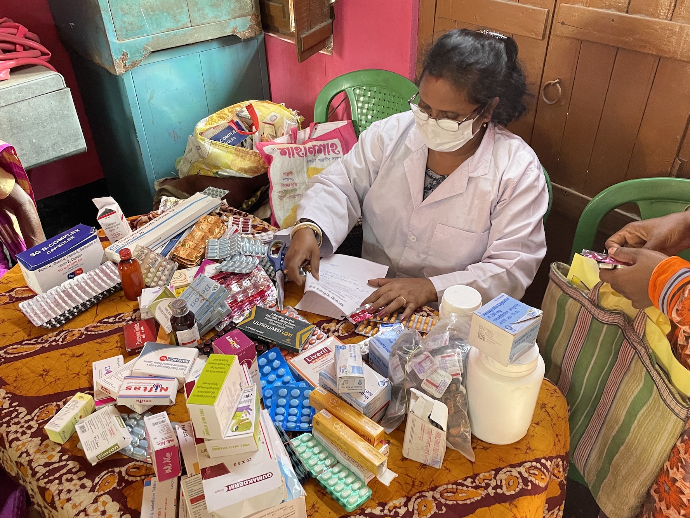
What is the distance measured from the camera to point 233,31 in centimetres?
293

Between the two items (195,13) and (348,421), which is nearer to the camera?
(348,421)

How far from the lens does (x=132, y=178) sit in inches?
128

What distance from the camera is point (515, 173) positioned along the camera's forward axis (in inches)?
62.4

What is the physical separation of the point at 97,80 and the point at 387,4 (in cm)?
176

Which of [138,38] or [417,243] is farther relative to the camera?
[138,38]

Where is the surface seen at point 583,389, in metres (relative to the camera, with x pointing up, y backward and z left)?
(-0.32, -1.26, -0.58)

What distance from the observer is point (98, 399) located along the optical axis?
3.82 ft

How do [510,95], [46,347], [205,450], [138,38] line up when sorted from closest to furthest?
[205,450] → [46,347] → [510,95] → [138,38]

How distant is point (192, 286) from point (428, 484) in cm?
75

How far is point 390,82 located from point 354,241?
0.84 meters

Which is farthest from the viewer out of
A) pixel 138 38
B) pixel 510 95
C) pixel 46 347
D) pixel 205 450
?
pixel 138 38

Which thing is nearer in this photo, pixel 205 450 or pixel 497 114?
pixel 205 450

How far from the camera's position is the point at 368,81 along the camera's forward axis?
2.47 meters

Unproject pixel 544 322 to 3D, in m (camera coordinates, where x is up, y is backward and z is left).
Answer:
(-0.17, -1.35, -0.52)

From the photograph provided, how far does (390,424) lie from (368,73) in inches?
72.2

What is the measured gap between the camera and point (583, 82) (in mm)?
1788

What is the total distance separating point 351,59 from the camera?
2.71 m

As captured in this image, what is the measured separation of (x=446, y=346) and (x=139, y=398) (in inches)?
26.7

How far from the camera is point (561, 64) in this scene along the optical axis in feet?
6.00

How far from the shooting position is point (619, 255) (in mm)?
1174

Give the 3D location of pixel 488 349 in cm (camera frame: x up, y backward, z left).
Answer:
(-16, -93, -26)

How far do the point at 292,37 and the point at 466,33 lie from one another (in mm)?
1571
